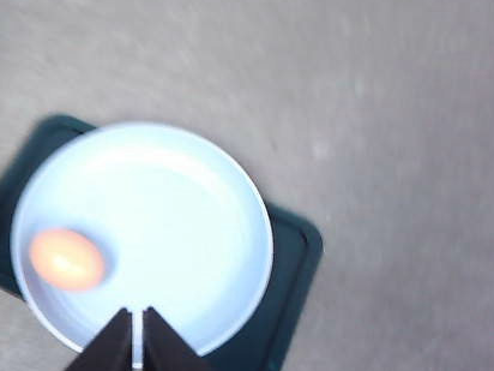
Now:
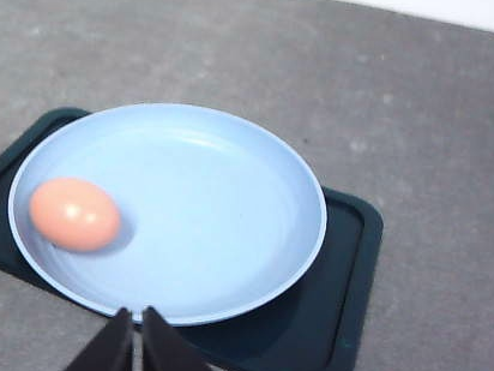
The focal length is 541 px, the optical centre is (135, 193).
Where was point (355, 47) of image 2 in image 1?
[343, 11]
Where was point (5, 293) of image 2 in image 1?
[17, 317]
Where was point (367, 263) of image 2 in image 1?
[302, 287]
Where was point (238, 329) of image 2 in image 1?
hidden
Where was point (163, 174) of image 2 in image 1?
[143, 198]
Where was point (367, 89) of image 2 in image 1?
[343, 74]
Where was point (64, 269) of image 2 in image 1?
[61, 301]
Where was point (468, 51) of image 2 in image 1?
[456, 13]
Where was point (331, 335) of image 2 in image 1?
[263, 354]
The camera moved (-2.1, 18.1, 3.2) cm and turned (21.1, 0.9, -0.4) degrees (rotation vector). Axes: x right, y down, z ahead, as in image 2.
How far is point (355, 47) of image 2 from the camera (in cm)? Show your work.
Match in image 1: (343, 11)
Lens distortion: small
Corrected for the turn = (343, 11) rotated by (-21.1, -0.9, 0.4) degrees = (324, 218)
Parallax in y = 218 - 47 = 171 px
Pixels from centre = 218 - 193 = 25 px
Depth = (focal length * move down - pixels from centre * move ahead) / parallax = (541 * 18.1 - 25 * 3.2) / 171 = (9792.1 - 80) / 171 = 9712.1 / 171 = 56.8 cm
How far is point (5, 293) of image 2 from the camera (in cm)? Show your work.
Match in image 1: (17, 317)
Lens distortion: small
Corrected for the turn = (17, 317) rotated by (-21.1, -0.9, 0.4) degrees = (-15, 558)
Parallax in y = 558 - 293 = 265 px
Pixels from centre = 558 - 193 = 365 px
Depth = (focal length * move down - pixels from centre * move ahead) / parallax = (541 * 18.1 - 365 * 3.2) / 265 = (9792.1 - 1168) / 265 = 8624.1 / 265 = 32.5 cm
